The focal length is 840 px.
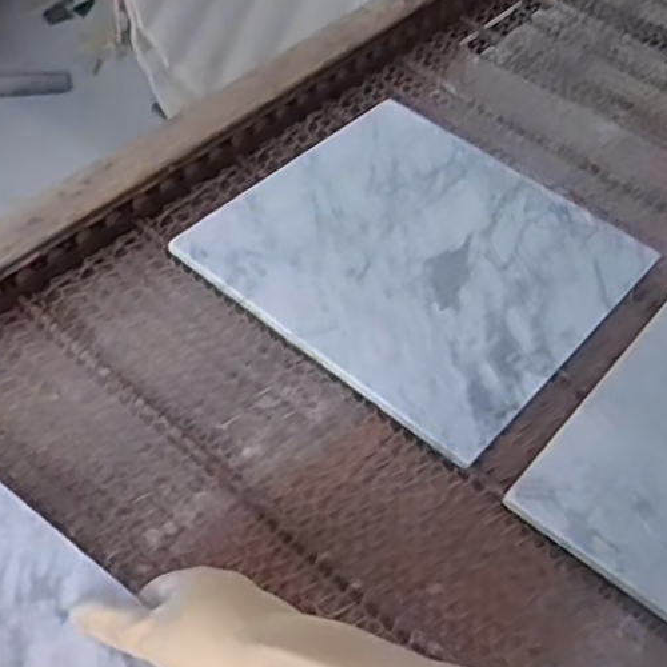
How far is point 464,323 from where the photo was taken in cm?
67.8

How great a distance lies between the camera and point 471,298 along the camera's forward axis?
69.7 cm

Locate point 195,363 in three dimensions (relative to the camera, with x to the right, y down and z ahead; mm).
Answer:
(-106, 23, 639)

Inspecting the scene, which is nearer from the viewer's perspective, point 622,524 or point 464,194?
point 622,524

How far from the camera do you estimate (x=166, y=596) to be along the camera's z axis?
1.475ft

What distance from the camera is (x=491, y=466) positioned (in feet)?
2.054

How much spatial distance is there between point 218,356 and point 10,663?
0.917 feet

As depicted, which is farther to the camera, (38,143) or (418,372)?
(38,143)

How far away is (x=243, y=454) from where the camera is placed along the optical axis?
591 millimetres

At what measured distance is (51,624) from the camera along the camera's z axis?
453 mm

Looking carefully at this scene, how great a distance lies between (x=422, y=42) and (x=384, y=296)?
1.333 ft

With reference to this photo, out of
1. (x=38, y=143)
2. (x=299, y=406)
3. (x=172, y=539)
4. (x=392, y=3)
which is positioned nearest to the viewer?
(x=172, y=539)

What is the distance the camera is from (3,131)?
1.765m

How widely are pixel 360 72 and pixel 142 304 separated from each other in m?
0.373

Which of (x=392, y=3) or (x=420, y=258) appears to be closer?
(x=420, y=258)

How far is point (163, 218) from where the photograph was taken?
0.726 m

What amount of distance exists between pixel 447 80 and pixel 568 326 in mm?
349

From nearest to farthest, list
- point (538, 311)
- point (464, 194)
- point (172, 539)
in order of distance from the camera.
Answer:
point (172, 539), point (538, 311), point (464, 194)

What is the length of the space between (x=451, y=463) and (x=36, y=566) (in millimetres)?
293

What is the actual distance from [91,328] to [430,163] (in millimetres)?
342

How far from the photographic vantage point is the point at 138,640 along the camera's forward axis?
426 millimetres

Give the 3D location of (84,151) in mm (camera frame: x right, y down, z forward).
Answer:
(-515, -376, 1745)

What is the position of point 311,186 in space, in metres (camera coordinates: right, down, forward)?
(-0.020, -0.130, 0.759)
